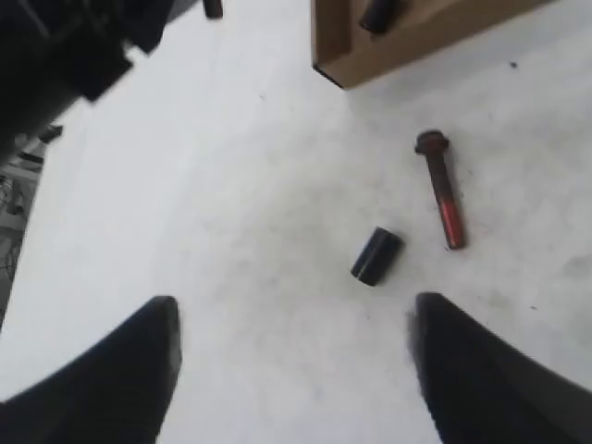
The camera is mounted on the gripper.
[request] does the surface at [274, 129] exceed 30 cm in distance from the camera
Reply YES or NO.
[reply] YES
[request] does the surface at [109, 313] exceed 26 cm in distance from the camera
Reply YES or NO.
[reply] YES
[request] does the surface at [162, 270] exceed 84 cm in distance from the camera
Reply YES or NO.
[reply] NO
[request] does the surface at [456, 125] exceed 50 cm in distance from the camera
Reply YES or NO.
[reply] NO
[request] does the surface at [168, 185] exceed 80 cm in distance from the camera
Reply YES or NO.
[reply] NO
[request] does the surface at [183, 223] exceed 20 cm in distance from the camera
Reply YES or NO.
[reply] YES
